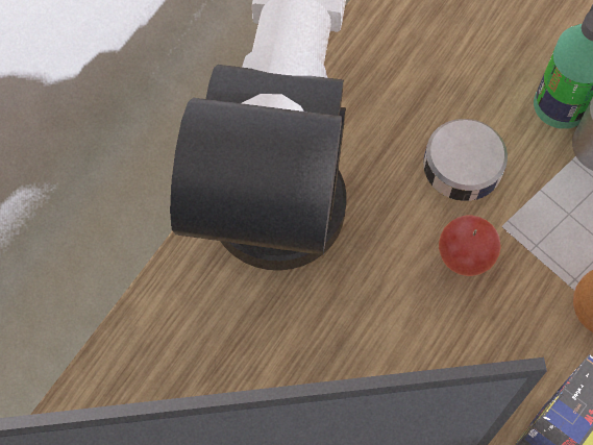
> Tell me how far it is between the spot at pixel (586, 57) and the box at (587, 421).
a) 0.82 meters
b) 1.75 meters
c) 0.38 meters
c
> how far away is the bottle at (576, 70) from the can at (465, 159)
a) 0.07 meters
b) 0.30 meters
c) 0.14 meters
c
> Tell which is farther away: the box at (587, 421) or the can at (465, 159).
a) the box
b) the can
b
